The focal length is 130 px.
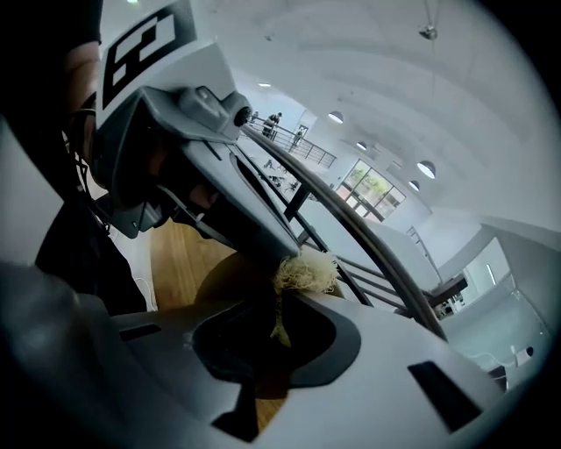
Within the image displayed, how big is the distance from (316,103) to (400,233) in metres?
5.574

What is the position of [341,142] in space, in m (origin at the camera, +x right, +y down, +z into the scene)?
(3.085, -3.996, 5.545)

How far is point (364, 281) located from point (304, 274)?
228.2 cm

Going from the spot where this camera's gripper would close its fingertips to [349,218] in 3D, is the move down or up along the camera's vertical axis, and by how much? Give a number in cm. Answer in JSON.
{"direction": "up", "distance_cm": 7.3}

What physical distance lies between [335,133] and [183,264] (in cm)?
721.8

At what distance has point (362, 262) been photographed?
1796 millimetres

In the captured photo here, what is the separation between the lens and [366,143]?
490.4cm

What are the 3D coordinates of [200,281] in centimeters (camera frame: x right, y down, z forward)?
(-24.5, 18.0, 35.7)

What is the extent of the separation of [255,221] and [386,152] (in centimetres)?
716.1

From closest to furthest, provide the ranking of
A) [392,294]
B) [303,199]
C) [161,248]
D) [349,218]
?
[161,248] < [349,218] < [303,199] < [392,294]

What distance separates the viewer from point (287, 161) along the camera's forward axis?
2.445 ft

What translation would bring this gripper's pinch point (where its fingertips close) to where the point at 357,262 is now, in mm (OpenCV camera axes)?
(1248, 569, 1757)

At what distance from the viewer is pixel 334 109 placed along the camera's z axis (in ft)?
13.246

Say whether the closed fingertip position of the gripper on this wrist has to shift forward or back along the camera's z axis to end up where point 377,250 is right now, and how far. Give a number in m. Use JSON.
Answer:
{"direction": "forward", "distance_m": 0.336}

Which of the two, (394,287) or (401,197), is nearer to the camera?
(394,287)

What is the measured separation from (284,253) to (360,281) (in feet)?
7.655

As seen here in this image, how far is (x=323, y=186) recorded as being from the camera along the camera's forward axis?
0.615 metres

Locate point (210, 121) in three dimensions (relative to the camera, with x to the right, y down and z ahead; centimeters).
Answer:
(-4.1, -6.2, 6.3)

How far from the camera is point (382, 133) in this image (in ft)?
12.405

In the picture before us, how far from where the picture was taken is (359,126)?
4.300 m

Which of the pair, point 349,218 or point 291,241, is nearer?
point 291,241

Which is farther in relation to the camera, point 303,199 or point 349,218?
point 303,199

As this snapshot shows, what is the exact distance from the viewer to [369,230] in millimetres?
474

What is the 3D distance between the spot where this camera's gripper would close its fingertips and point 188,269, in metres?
0.392

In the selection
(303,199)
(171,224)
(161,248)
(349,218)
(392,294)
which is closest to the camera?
(161,248)

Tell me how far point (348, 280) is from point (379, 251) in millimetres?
217

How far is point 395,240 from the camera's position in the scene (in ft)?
4.712
